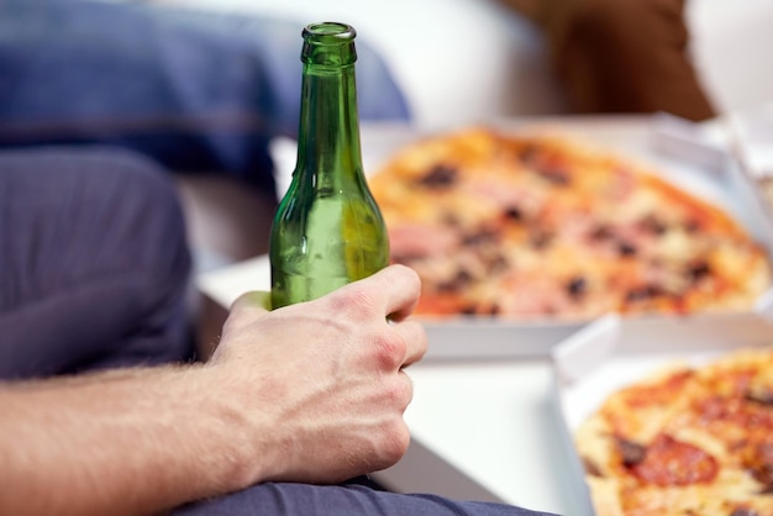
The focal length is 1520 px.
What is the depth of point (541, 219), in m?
1.25
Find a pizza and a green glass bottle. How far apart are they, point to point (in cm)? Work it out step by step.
Pizza: at (558, 231), depth ≈ 123.9 cm
Green glass bottle: at (326, 183), depth ≈ 78.5 cm
Offset across the image ≈ 17.2 cm
Depth offset = 123.9 − 78.5 = 45.4 cm
Total distance = √(offset across the image² + depth offset²) = √(17.2² + 45.4²) = 48.5 cm
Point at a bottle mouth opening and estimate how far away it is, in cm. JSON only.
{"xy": [330, 32], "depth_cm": 75.5}
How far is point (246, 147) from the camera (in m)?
1.54
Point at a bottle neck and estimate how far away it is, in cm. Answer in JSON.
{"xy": [329, 112], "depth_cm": 75.4}
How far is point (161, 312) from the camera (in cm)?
125.3
